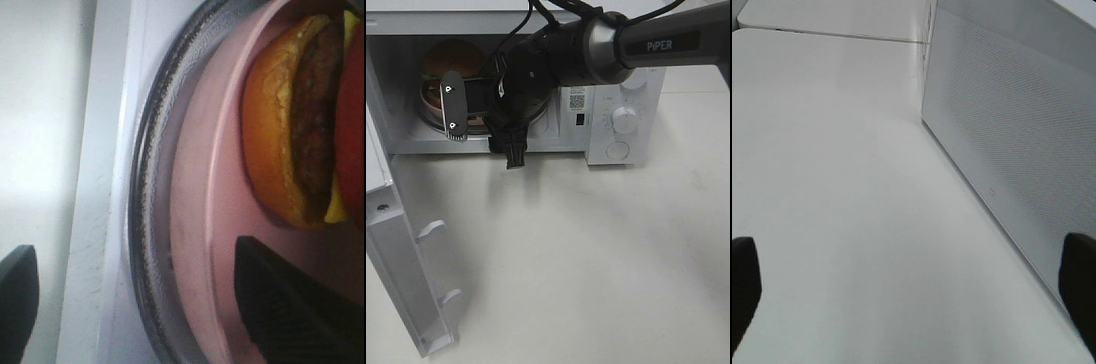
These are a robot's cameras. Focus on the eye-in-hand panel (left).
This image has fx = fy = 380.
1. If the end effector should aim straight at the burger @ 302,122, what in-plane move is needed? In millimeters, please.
77 millimeters to the right, 31 millimeters up.
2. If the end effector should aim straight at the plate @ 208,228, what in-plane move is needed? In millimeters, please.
27 millimeters to the right, 5 millimeters up.
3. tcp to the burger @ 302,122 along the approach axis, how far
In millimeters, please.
63 millimeters.
